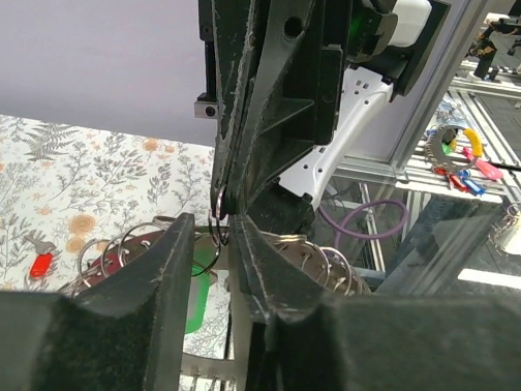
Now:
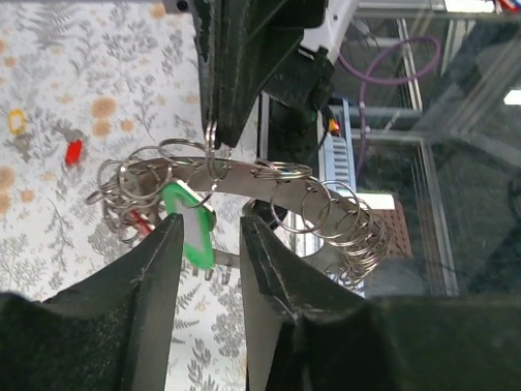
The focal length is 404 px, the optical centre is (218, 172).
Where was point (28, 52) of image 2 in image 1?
[18, 161]
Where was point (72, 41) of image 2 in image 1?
[64, 158]
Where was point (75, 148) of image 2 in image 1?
[44, 261]
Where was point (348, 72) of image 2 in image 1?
[325, 222]
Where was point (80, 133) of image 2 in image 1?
[52, 247]
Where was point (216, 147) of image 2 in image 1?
moved
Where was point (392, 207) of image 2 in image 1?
hidden
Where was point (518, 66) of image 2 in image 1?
[475, 238]
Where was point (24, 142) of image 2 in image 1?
out of view
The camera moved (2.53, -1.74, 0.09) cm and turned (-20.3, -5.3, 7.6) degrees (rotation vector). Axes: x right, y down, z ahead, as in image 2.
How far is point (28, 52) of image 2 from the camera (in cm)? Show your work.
Same point in image 1: (18, 161)
Lens distortion: small
Without the rotation = (18, 161) rotated by (20.3, 5.3, -7.6) degrees = (43, 40)
Disparity in x = 43 - 28 = 15 px
Pixels from centre = 43 - 218 = -175 px
Depth = (focal length × move right - pixels from centre × move ahead) / disparity = (404 × 2.53 - (-175) × 0.09) / 15 = (1022.12 - (-15.75)) / 15 = 1037.87 / 15 = 69.2 cm
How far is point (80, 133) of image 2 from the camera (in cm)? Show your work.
Same point in image 1: (52, 247)
Lens distortion: small
Without the rotation = (52, 247) rotated by (20.3, 5.3, -7.6) degrees = (97, 121)
Disparity in x = 97 - 80 = 17 px
Pixels from centre = 97 - 218 = -121 px
Depth = (focal length × move right - pixels from centre × move ahead) / disparity = (404 × 2.53 - (-121) × 0.09) / 17 = (1022.12 - (-10.89)) / 17 = 1033.01 / 17 = 60.8 cm
